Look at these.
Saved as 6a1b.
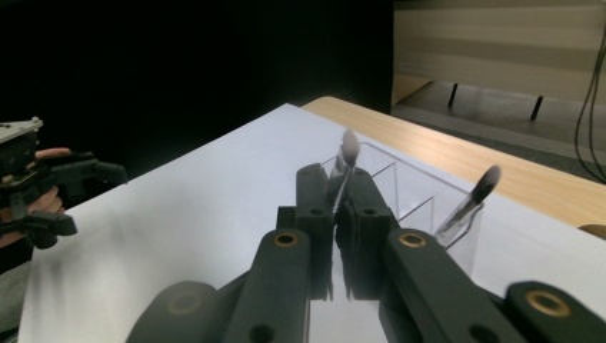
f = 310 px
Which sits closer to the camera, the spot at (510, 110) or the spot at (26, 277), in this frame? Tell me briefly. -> Closer: the spot at (26, 277)
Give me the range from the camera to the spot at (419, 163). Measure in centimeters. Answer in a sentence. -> Its depth is about 41.2 centimetres.
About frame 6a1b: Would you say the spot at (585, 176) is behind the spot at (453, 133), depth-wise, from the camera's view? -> Nope
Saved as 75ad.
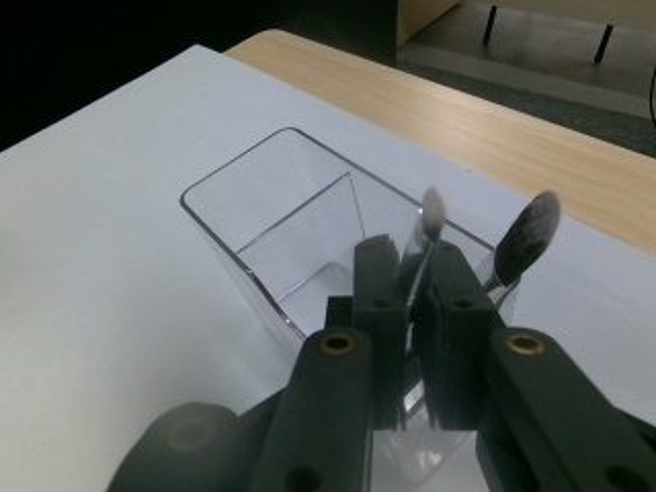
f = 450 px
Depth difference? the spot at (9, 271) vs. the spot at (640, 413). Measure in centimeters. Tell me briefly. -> About 15.7 centimetres further away.
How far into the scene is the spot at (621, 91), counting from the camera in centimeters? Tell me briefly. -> About 131.2 centimetres.
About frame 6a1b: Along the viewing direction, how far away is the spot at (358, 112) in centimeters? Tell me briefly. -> Roughly 61.4 centimetres from the viewpoint.
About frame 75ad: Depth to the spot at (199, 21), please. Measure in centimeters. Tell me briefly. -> 85.3 centimetres, roughly.
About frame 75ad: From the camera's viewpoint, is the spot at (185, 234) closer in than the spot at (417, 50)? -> Yep
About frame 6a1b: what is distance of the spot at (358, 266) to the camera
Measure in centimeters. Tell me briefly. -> 8.0 centimetres or so.
